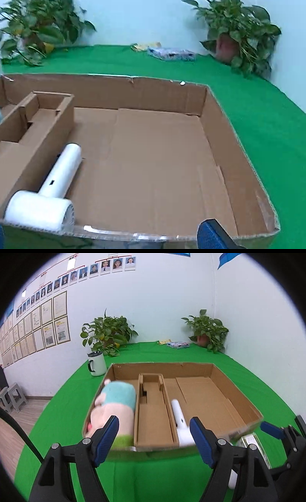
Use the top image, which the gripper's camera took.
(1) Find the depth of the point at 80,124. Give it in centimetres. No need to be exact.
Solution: 42 cm
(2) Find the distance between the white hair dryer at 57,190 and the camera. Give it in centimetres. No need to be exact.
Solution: 22 cm
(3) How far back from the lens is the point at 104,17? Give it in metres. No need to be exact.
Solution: 1.13 m
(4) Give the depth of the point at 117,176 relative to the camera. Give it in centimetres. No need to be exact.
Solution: 31 cm
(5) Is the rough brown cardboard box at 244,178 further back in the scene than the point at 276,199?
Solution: no
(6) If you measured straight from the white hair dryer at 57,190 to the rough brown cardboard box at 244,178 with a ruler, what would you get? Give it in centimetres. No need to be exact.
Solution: 21 cm
